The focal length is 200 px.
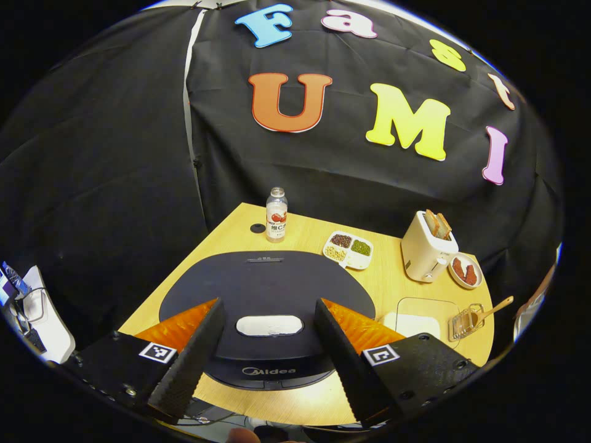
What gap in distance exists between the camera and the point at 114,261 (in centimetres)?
56.1

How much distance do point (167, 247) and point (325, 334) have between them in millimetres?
957

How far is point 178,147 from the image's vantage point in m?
0.669

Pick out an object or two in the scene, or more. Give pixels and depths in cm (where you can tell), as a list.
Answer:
- plastic bottle [276,215]: 54.5 cm
- wooden spoon [500,304]
- wire chopstick holder [462,323]
- dark round rice cooker [268,289]
- pale oval button [269,325]: 13.5 cm
- light wooden worktop [305,400]

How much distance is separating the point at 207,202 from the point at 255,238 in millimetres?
471

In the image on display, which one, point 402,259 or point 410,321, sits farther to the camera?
point 402,259

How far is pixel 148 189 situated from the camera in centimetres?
62.7

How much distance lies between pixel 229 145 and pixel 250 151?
9.7 centimetres

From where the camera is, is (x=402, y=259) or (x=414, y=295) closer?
(x=414, y=295)

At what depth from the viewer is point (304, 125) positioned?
2.111 ft

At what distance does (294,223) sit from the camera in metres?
0.712

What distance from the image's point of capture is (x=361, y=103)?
0.555 meters

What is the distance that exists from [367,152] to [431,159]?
0.892ft

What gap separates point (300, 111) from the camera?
616 mm

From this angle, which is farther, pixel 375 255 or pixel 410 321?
pixel 375 255

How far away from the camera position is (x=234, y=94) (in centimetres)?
60.0

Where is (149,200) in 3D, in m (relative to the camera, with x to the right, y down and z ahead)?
(-0.607, -0.104, 0.654)

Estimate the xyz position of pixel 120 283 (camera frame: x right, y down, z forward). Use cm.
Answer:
(-81.7, 33.7, 60.4)
